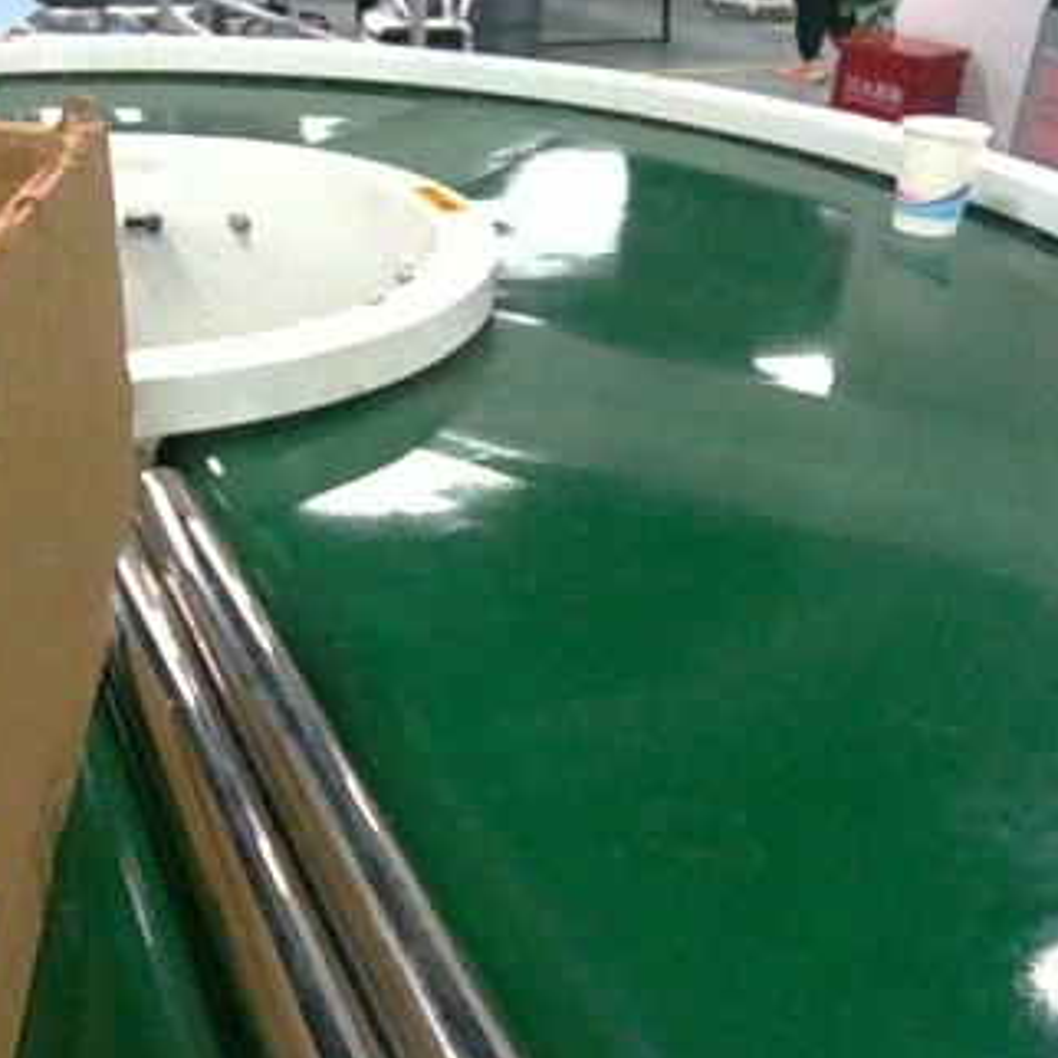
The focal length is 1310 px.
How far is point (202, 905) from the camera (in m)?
0.411
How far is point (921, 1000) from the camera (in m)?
0.391
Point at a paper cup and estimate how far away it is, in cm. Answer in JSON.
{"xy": [944, 146], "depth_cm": 108.4}
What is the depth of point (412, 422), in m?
0.742
